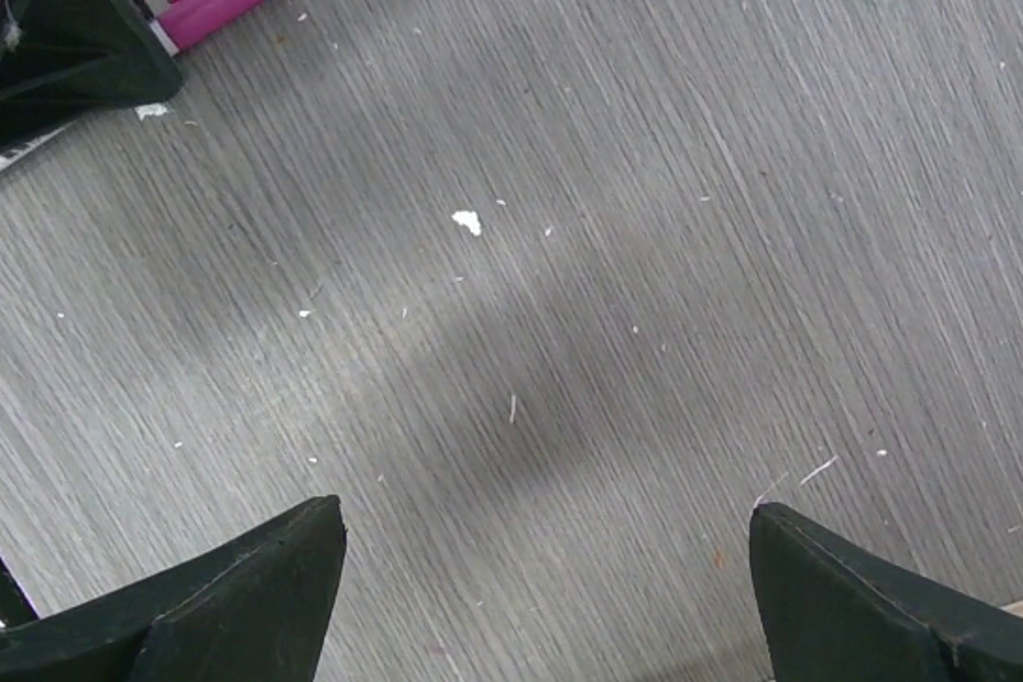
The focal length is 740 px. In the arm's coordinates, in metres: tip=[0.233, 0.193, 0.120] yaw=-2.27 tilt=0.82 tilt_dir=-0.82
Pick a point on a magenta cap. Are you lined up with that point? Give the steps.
Magenta cap: pixel (208, 8)
Spot straight below the gripper: (508, 461)
Error right in the image: about -0.093 m
Error up in the image: about 0.145 m
Image right, in the arm's axes = (cos(yaw), sin(yaw)) = (cos(-2.27), sin(-2.27)) = (-0.644, -0.765)
Image up, in the arm's axes = (-sin(yaw), cos(yaw)) = (0.765, -0.644)
Move = error right * image right + error up * image up = -0.093 * (-0.644, -0.765) + 0.145 * (0.765, -0.644) = (0.171, -0.022) m
Goal = tip + move = (0.233, 0.193) + (0.171, -0.022) = (0.404, 0.171) m
Distance to move = sqrt(0.171^2 + (-0.022)^2) = 0.172 m
Lined up (within 0.02 m)? 0.172 >= 0.02, so no
